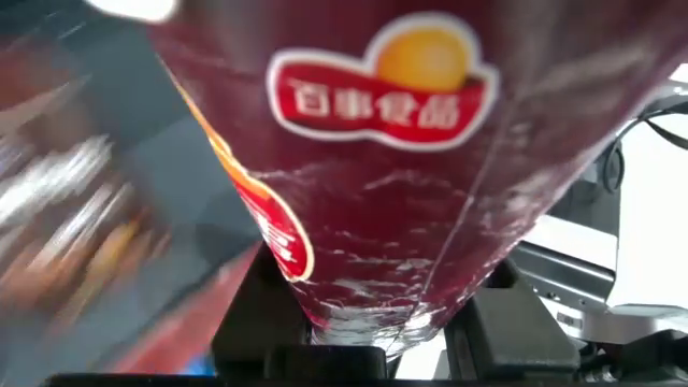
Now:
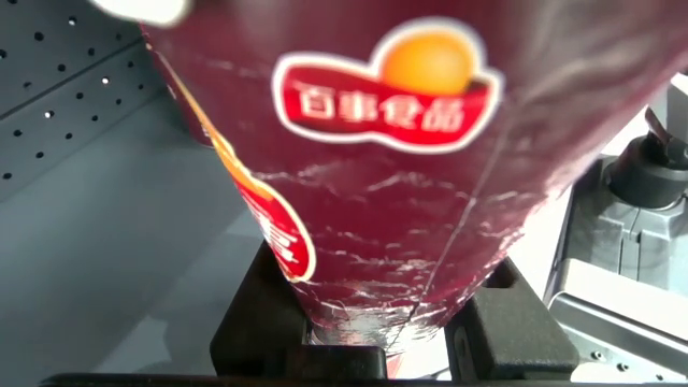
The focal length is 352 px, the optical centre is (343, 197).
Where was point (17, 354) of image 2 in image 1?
[128, 99]
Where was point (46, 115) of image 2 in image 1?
out of view
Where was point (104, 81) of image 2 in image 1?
out of view
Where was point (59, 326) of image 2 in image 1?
[153, 92]
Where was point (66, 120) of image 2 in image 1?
out of view
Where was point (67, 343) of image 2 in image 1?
[157, 101]
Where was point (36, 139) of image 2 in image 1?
out of view
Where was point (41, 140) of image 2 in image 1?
out of view
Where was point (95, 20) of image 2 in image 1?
out of view
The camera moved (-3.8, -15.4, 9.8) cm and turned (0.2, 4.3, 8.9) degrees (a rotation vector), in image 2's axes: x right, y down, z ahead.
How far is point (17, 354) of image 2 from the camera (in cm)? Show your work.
Same point in image 1: (128, 99)
Lens distortion: small
With the camera's turn undone = (128, 99) rotated by (-0.2, -4.3, -8.9) degrees = (77, 134)
Disparity in y = 134 − 354 = -220 px
Pixels from centre = 134 − 197 = -63 px
Depth = (focal length × move down − pixels from centre × move ahead) / disparity = (352 × (-15.4) − (-63) × 9.8) / (-220) = (-5420.8 − (-617.4)) / (-220) = -4803.4 / (-220) = 21.8 cm
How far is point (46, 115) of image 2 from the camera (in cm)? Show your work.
Same point in image 1: out of view, so can't triangulate
Depth by eye ≈ 27.1 cm
